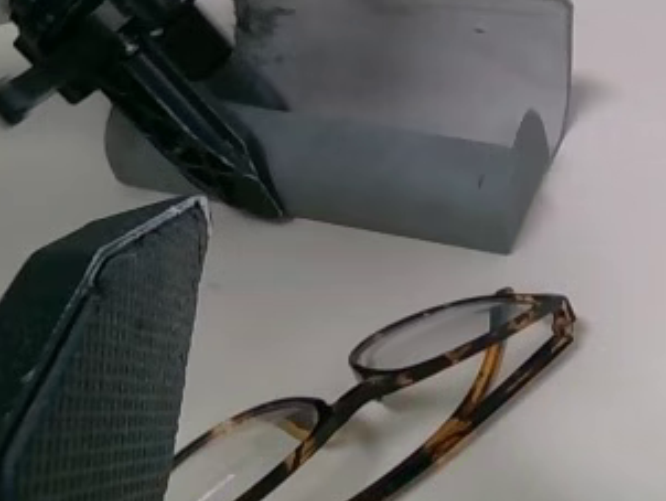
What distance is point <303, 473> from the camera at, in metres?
~0.219 m
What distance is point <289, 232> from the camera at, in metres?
~0.300 m
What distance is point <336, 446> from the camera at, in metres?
~0.224 m
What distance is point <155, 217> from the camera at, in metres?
~0.090 m
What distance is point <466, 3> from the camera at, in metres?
~0.343 m
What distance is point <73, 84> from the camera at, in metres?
~0.298 m
